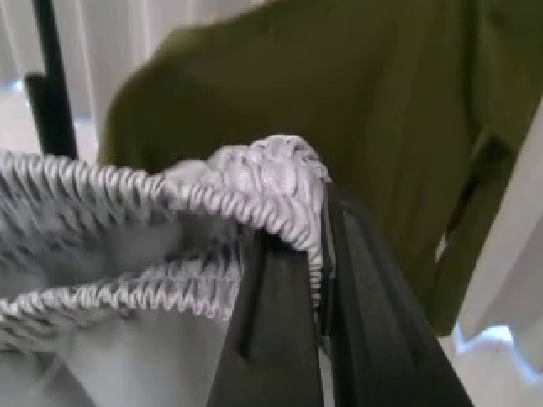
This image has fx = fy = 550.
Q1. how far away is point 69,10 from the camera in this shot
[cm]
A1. about 147.8 centimetres

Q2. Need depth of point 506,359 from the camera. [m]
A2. about 1.269 metres

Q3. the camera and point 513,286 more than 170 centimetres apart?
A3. no

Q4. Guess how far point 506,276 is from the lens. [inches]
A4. about 44.6 inches

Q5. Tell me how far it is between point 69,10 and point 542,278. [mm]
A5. about 1351 millimetres

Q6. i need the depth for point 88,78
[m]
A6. about 1.604 metres

